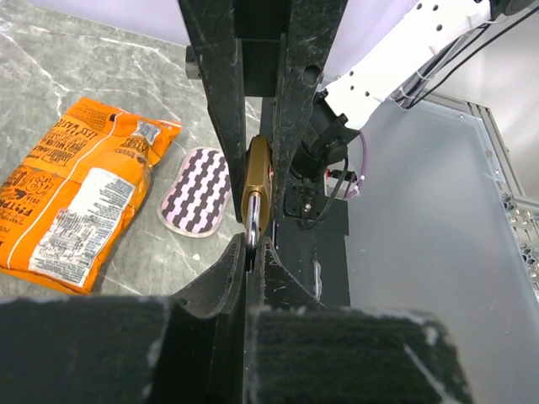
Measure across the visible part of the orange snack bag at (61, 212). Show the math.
Real span ≈ 26.3 cm
Edges: (26, 279), (117, 108)
Span in the image = √((117 - 26)² + (279 - 108)²) = 194 px
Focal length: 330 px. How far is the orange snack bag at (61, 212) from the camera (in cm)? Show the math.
Distance = focal length · real span / span in the image = 330 · 26.3 / 194 = 44.7 cm
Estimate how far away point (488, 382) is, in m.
0.486
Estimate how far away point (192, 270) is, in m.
0.441
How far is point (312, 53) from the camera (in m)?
0.129
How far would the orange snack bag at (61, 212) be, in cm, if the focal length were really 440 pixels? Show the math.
Distance = focal length · real span / span in the image = 440 · 26.3 / 194 = 59.6 cm
